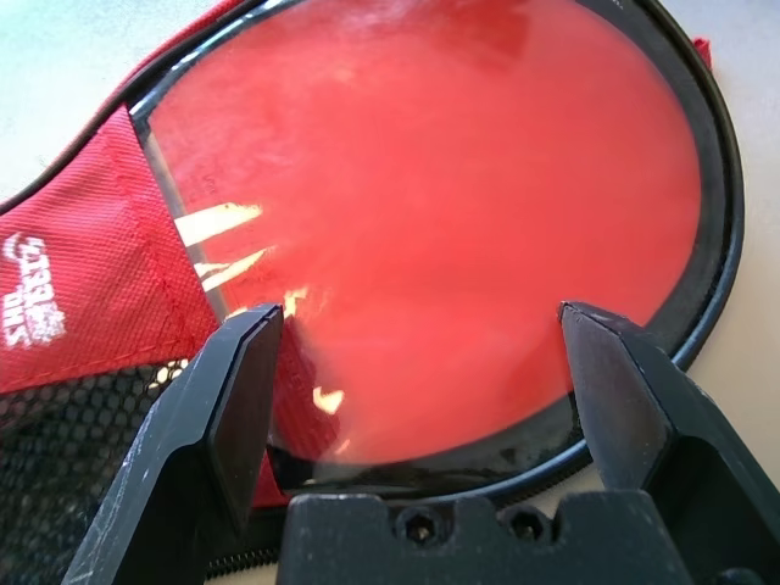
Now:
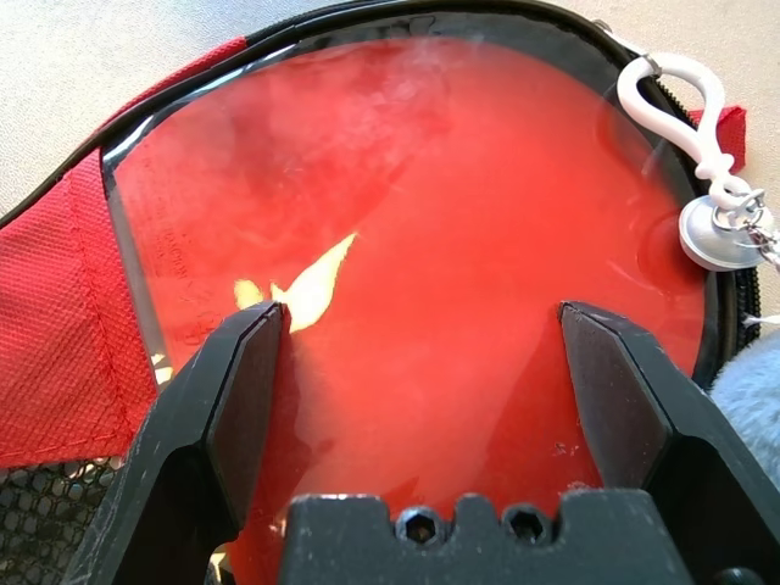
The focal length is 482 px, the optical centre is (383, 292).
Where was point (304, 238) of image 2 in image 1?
[324, 191]
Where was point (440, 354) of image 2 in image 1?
[453, 281]
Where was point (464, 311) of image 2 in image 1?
[474, 244]
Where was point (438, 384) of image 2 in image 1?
[453, 307]
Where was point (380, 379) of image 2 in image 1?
[399, 305]
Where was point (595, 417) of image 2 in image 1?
on the gripper
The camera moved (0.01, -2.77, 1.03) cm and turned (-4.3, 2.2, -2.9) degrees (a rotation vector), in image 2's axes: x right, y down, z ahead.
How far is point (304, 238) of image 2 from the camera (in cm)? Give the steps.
In image 1: (324, 191)
Lens distortion: small
Without the rotation = (324, 191) rotated by (4.3, -2.2, 2.9) degrees = (310, 148)
Shift in y = 148 − 238 = -90 px
Pixels from centre = 148 − 292 = -144 px
Depth = (focal length × move down − pixels from centre × move ahead) ÷ shift = (482 × (-2.77) − (-144) × 1.03) ÷ (-90) = (-1335.14 − (-148.32)) ÷ (-90) = -1186.82 ÷ (-90) = 13.2 cm
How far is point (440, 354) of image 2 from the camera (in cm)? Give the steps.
In image 1: (453, 281)
Lens distortion: small
Without the rotation = (453, 281) rotated by (4.3, -2.2, 2.9) degrees = (436, 248)
Shift in y = 248 − 354 = -106 px
Pixels from centre = 248 − 292 = -44 px
Depth = (focal length × move down − pixels from centre × move ahead) ÷ shift = (482 × (-2.77) − (-44) × 1.03) ÷ (-106) = (-1335.14 − (-45.32)) ÷ (-106) = -1289.82 ÷ (-106) = 12.2 cm
